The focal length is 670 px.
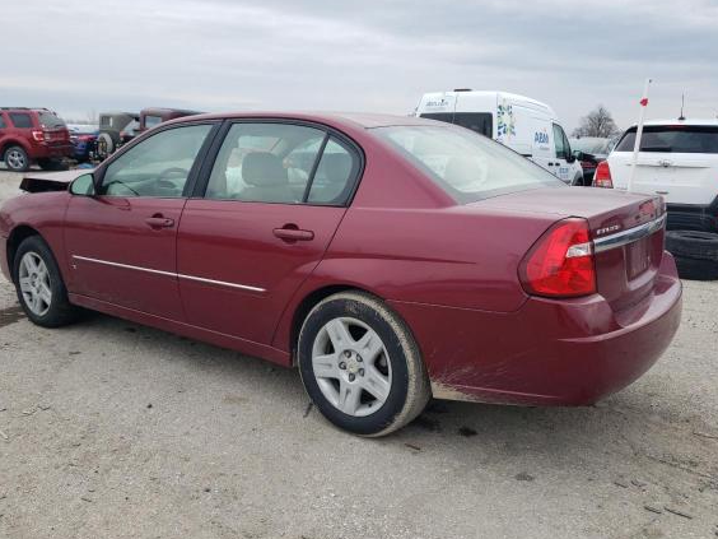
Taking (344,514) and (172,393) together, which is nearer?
(344,514)

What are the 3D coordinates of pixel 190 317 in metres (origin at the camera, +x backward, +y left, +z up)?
(-3.80, 0.97, -0.28)

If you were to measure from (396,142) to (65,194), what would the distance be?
101 inches

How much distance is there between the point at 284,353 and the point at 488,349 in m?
1.15

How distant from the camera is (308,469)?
9.58ft

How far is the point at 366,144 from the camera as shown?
3.23 meters

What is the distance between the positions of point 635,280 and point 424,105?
29.6ft

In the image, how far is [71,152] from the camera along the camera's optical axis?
19082mm

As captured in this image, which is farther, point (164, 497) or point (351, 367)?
point (351, 367)

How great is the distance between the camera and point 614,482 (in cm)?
287

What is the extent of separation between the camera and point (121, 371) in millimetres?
4026

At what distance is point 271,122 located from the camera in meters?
3.66

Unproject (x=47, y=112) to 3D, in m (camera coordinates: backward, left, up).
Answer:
(-18.66, 8.83, 4.44)

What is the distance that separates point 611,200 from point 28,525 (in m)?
2.79

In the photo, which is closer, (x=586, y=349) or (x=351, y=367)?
(x=586, y=349)

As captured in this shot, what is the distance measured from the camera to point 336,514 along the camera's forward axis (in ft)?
8.53

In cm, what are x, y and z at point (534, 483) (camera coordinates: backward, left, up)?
(-285, -74, -91)

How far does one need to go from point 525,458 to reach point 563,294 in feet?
2.97

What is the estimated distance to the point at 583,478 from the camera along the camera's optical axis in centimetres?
290

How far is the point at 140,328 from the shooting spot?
16.1ft

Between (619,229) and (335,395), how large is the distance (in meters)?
1.52
